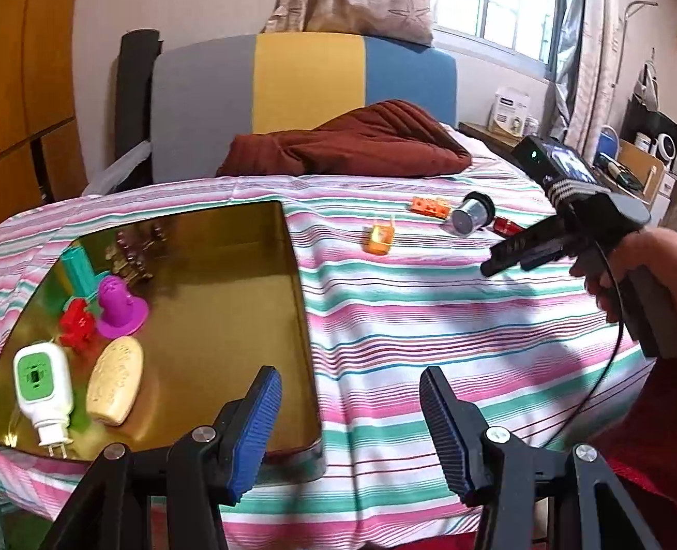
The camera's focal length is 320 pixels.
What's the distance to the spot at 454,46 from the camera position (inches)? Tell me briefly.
The estimated depth of the spot at 454,46 from the camera is 45.8 inches.
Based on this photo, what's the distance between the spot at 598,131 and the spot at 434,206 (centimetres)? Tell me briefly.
The spot at 434,206 lies at a distance from the spot at 598,131 of about 165.8 centimetres.
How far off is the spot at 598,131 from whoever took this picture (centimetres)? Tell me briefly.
From where the picture was taken, the spot at 598,131 is about 119.9 centimetres away.
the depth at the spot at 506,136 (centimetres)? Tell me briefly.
The spot at 506,136 is at a depth of 117.5 centimetres.
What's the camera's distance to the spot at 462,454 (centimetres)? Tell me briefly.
The distance between the lens and the spot at 462,454 is 6.7 centimetres.
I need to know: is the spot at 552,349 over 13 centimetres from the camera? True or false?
True
